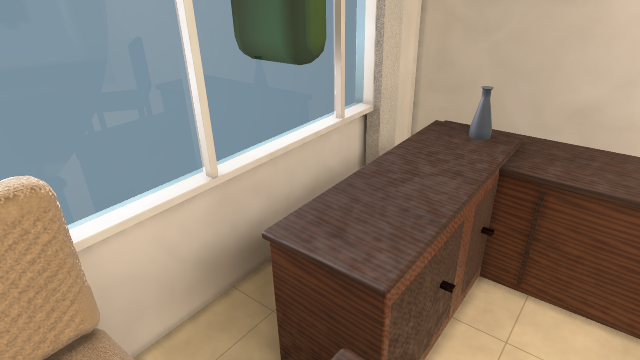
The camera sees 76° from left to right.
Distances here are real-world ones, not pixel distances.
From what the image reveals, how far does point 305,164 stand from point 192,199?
0.73 meters

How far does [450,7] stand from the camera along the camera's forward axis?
8.854 ft

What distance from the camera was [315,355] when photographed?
1416 millimetres

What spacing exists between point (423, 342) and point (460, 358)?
22.4cm

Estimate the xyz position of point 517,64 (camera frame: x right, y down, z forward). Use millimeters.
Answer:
(1246, -729, 2577)

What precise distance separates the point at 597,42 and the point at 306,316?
2.21 metres

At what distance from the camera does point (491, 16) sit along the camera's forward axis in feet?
8.42

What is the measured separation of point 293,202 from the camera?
88.56 inches

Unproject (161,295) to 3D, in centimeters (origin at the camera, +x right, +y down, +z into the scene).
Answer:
(-65.8, 48.0, 169.6)

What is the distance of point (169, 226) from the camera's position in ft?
5.37

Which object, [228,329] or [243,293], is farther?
[243,293]

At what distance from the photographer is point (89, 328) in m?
1.17

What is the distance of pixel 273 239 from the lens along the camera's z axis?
1.28 m

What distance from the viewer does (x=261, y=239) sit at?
2.12 m

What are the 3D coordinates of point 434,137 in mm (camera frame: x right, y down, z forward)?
(560, -208, 1996)

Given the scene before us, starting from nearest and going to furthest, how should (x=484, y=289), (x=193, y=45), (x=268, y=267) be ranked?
(x=193, y=45) < (x=484, y=289) < (x=268, y=267)

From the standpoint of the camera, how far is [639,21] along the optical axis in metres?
2.14

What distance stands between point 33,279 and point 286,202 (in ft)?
4.29

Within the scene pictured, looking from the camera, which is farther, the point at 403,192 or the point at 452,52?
the point at 452,52

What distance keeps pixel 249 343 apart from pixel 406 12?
7.227ft

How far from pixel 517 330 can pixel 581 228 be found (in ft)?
1.65

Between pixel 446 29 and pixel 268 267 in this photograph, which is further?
pixel 446 29

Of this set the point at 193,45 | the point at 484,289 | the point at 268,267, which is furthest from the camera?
the point at 268,267
